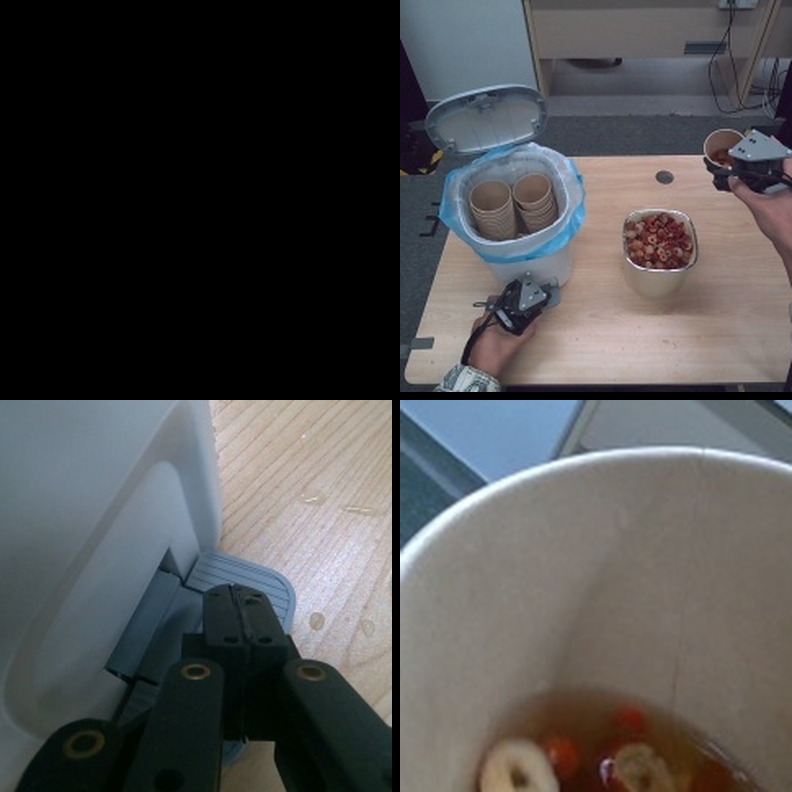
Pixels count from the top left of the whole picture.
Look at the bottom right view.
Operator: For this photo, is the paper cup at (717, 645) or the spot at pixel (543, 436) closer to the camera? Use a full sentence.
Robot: Of the paper cup at (717, 645) and the spot at pixel (543, 436), the lower depth value goes to the paper cup at (717, 645).
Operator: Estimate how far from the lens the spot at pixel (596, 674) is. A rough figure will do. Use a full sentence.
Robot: The distance from the camera to the spot at pixel (596, 674) comes out to 5 in.
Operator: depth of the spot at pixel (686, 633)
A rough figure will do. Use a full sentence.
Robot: From where the picture was taken, the spot at pixel (686, 633) is about 5 in away.
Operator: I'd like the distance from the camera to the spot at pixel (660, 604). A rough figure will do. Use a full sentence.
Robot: The spot at pixel (660, 604) lies at roughly 4 in from the camera.
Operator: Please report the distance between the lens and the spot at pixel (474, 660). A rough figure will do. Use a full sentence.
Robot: In this image, the depth of the spot at pixel (474, 660) is roughly 4 in.
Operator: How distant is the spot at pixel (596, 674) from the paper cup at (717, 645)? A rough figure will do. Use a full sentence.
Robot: In the real scene, the paper cup at (717, 645) and the spot at pixel (596, 674) are separated by 1 in, point to point.
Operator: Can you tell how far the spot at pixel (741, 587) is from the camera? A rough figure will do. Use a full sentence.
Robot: In this image, the depth of the spot at pixel (741, 587) is roughly 4 in.
